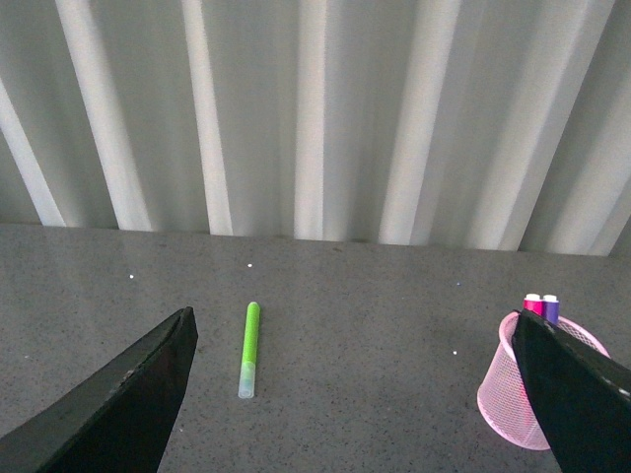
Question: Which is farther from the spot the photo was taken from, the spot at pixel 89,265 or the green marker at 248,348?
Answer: the spot at pixel 89,265

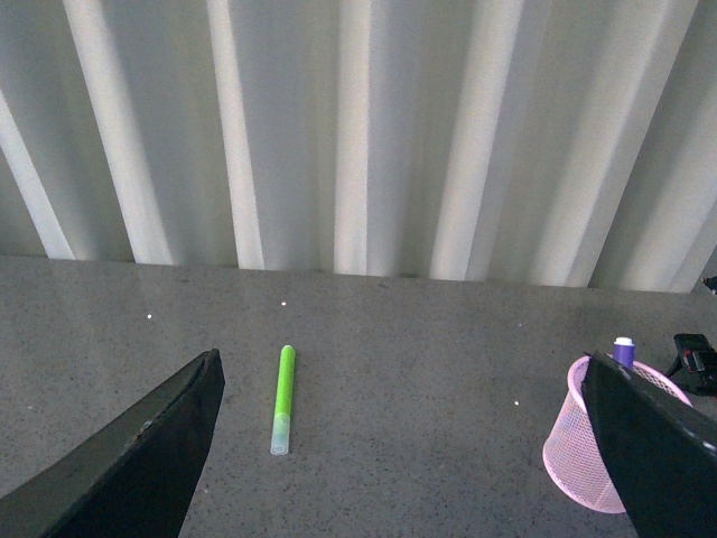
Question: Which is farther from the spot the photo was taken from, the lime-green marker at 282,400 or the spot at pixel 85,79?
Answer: the spot at pixel 85,79

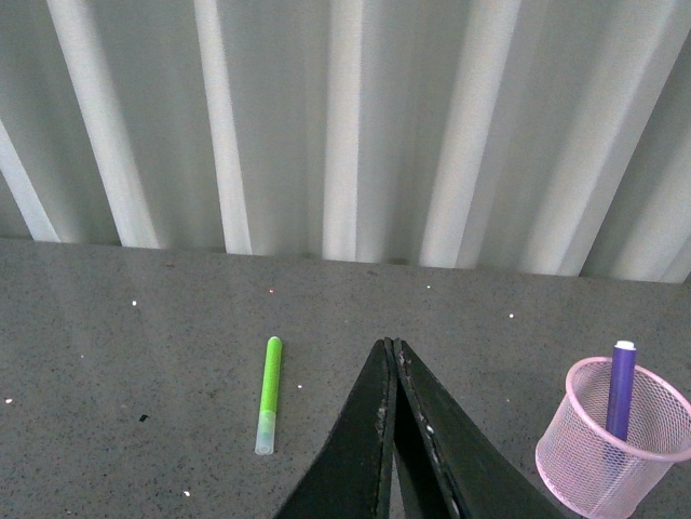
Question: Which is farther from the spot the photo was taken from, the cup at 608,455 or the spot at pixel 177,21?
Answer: the spot at pixel 177,21

